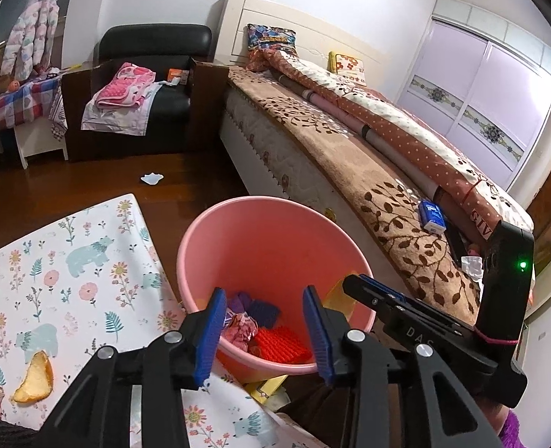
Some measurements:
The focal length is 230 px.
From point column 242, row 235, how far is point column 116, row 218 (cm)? Roughly 17.4 cm.
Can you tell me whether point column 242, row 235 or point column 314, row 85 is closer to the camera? Point column 242, row 235 is closest.
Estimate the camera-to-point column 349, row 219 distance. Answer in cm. Roughly 51.6 cm from the viewpoint.
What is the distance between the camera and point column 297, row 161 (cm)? Around 67.5 cm.
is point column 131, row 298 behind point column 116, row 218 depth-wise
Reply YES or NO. NO
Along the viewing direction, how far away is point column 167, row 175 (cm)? 109.5 cm from the camera.
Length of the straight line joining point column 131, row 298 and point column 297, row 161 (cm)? That's roughly 58.5 cm.
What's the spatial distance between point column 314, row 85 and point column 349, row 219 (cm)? That's roughly 74.7 cm.
